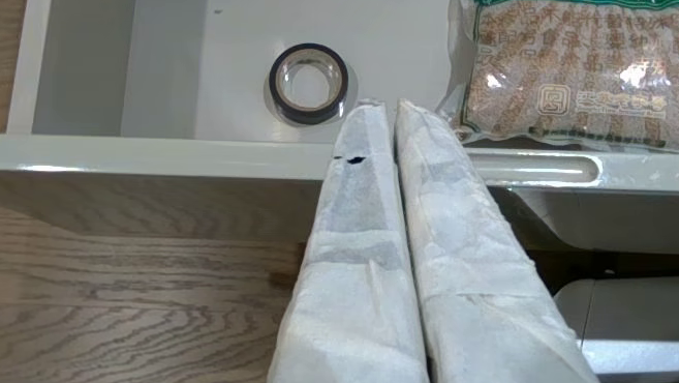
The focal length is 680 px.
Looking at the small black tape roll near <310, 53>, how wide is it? 63 millimeters
